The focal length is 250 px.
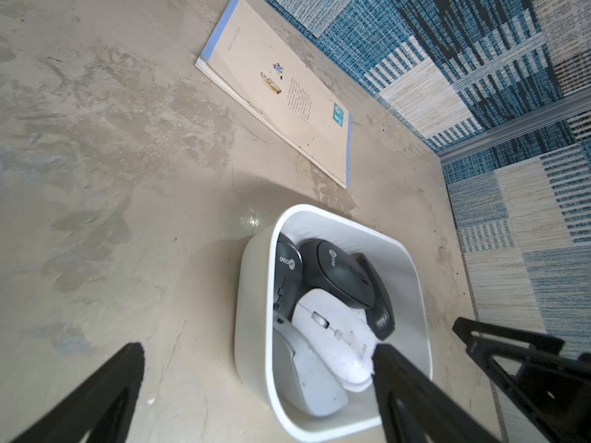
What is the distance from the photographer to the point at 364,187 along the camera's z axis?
44.0 cm

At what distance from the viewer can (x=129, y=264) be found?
0.17m

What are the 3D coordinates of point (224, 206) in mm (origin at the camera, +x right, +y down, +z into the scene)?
(-73, -14, 240)

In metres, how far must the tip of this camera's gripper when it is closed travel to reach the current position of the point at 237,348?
0.12

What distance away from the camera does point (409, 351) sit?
1.068ft

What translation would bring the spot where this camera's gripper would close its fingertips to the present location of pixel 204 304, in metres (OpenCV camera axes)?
(-0.065, 0.018, 0.109)

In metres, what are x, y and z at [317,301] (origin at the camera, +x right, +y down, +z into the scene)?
(0.018, 0.072, 0.247)

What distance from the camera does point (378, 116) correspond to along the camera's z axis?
0.57m

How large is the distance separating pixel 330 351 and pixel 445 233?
551mm

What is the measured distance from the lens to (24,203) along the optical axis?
0.14 meters

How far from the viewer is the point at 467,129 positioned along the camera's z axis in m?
0.75

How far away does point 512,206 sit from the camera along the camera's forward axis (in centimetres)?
73.4

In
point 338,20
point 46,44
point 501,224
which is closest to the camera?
point 46,44

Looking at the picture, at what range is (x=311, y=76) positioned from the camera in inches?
15.97

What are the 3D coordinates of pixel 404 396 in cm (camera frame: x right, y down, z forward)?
(3.3, 5.1, 8.5)

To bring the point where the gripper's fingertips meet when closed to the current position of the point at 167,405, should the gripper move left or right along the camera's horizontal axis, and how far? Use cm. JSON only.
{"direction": "left", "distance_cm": 7.9}

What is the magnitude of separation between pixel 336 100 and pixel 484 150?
59.0 cm

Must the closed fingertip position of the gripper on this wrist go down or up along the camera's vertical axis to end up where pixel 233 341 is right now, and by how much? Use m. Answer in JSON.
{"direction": "down", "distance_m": 0.051}

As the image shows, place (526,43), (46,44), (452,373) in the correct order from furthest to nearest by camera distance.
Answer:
1. (526,43)
2. (452,373)
3. (46,44)

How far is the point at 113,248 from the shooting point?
6.54 inches

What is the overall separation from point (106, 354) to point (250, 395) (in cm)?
12.2

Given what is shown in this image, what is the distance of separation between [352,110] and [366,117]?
0.05m

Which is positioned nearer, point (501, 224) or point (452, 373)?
point (452, 373)

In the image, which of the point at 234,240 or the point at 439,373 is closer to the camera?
the point at 234,240

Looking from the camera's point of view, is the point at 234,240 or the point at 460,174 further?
the point at 460,174

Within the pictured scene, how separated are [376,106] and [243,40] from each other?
35.7 centimetres

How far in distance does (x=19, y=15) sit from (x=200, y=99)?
142 mm
